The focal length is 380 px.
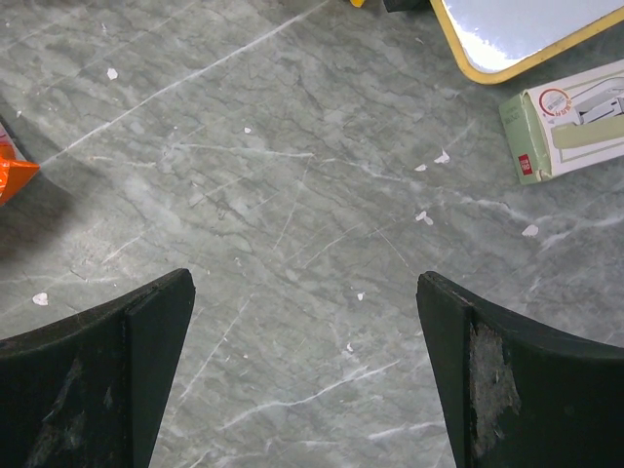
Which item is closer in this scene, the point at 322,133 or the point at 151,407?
the point at 151,407

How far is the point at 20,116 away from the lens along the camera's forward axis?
254 millimetres

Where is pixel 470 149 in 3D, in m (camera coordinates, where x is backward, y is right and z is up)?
(-0.255, 0.101, 0.054)

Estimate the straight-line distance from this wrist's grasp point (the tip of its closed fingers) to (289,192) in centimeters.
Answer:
11.6

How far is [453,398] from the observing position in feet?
0.369

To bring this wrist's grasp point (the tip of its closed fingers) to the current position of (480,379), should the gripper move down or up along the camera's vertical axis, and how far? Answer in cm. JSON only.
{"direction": "down", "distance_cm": 2.0}

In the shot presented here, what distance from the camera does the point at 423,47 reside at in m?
0.252

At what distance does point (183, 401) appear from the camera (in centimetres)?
26.1

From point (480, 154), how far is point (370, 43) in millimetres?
104

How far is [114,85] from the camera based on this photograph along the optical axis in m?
0.253

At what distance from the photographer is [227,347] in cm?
26.0

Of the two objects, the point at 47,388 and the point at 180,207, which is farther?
the point at 180,207

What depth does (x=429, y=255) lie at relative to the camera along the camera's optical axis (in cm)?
25.8

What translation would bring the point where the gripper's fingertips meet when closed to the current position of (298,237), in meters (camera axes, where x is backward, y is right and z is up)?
(-0.108, -0.011, 0.013)

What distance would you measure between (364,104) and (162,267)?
17.4 centimetres

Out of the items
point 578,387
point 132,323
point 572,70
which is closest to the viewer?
point 578,387

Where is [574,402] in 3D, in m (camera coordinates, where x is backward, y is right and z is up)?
(-0.061, 0.041, -0.028)

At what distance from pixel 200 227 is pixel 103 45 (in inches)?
5.39

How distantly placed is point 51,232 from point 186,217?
0.093 meters

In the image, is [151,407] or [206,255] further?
[206,255]

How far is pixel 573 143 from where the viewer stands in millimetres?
217

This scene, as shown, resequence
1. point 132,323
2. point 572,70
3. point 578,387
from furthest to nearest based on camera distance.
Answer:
1. point 572,70
2. point 132,323
3. point 578,387

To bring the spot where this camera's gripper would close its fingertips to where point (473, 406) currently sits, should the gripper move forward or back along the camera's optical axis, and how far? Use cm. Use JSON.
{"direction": "back", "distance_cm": 5.0}

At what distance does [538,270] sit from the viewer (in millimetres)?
258

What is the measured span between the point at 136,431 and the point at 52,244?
0.209 metres

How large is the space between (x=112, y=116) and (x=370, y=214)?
7.26 inches

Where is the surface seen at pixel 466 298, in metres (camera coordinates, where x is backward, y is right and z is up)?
(-0.113, 0.043, -0.020)
